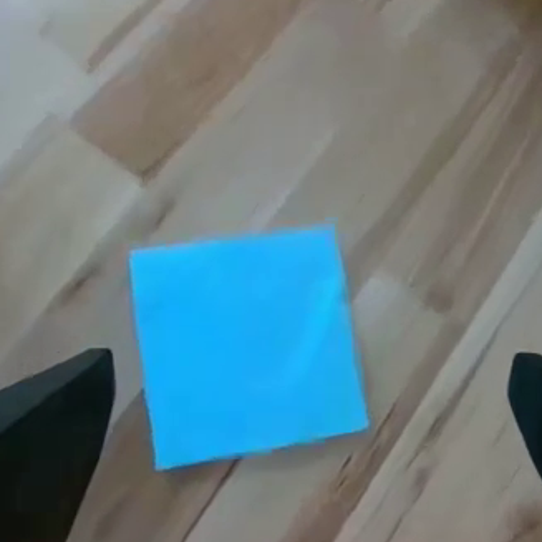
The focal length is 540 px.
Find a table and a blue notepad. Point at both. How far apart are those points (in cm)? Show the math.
Table: pixel (537, 198), depth ≈ 22.4 cm
Blue notepad: pixel (246, 343), depth ≈ 19.1 cm
Offset across the image ≈ 13.3 cm
Depth offset = 22.4 - 19.1 = 3.3 cm
Total distance = √(offset across the image² + depth offset²) = √(13.3² + 3.3²) = 13.7 cm
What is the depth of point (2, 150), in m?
0.19
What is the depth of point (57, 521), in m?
0.08
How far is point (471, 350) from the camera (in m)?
0.21
